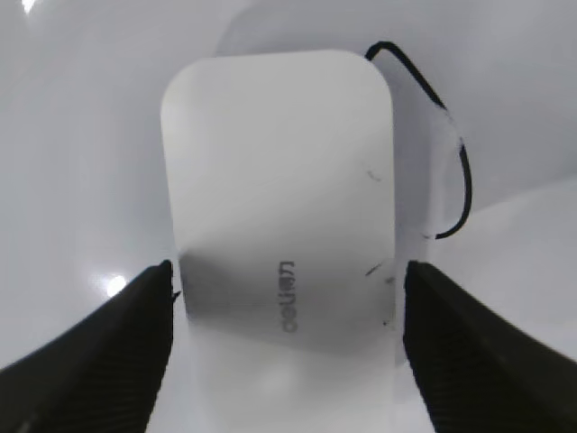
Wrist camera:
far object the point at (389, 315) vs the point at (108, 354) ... The point at (389, 315)
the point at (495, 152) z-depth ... 14.8 centimetres
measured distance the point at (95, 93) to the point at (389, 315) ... 12.1 centimetres
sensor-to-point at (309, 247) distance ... 11.4 centimetres
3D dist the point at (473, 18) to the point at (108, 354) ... 13.5 centimetres
